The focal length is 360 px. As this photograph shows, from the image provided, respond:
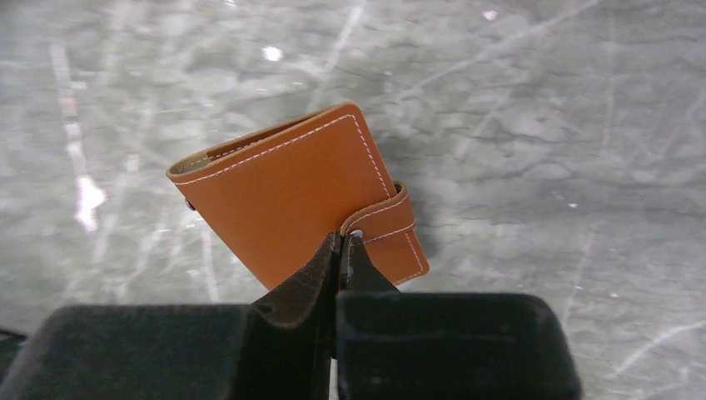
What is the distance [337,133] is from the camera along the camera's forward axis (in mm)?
130

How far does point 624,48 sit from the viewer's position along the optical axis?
147 millimetres

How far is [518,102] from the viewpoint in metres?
0.16

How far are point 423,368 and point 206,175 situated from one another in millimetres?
120

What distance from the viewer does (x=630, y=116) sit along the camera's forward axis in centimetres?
15.5

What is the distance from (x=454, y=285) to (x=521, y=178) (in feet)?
0.22

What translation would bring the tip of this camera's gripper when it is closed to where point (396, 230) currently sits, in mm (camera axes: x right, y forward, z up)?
(22, 8, 5)

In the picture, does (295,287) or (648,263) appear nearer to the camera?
(295,287)

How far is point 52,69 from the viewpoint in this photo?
0.629ft

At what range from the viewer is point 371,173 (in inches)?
5.58

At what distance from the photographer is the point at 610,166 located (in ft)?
0.54

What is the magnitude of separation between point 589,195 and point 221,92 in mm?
185

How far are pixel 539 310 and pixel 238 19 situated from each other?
0.18 metres

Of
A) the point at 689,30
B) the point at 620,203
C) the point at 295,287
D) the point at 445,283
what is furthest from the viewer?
the point at 445,283

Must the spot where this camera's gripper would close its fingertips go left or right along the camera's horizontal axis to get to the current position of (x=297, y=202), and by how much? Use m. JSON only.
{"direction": "left", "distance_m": 0.019}

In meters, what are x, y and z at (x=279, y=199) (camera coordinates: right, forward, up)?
(-0.031, 0.141, -0.001)

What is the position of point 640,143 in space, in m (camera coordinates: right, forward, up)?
(0.124, 0.158, 0.024)

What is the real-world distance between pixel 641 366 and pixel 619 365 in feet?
0.04

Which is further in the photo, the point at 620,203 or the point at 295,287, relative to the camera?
the point at 620,203

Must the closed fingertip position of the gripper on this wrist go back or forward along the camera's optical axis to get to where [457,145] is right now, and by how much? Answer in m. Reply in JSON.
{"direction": "forward", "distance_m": 0.022}

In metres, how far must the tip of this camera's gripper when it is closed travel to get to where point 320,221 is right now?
0.01

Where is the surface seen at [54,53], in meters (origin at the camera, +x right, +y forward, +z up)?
(-0.161, 0.188, 0.076)

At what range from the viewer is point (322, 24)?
162 mm

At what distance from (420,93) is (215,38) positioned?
102mm

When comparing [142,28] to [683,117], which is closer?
[683,117]

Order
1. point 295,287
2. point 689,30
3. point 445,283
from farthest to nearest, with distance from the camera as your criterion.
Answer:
point 445,283
point 689,30
point 295,287

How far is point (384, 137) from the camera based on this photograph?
0.17 metres
